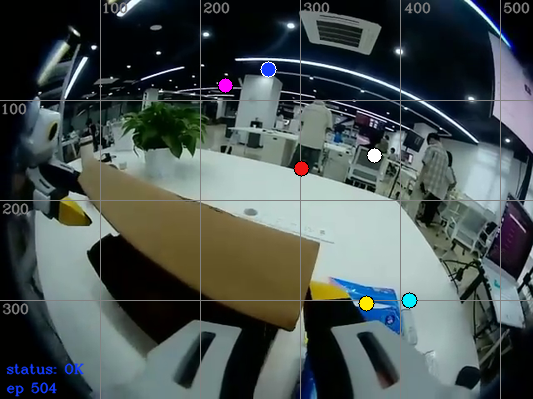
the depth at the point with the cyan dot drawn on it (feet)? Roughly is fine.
1

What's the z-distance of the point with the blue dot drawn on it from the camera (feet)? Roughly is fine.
13

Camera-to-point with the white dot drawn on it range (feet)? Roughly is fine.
7

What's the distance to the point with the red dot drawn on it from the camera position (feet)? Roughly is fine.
10

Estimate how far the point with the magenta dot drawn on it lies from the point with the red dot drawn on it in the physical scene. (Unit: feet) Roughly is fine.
16

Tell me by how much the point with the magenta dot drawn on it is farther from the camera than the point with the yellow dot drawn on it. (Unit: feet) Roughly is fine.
16

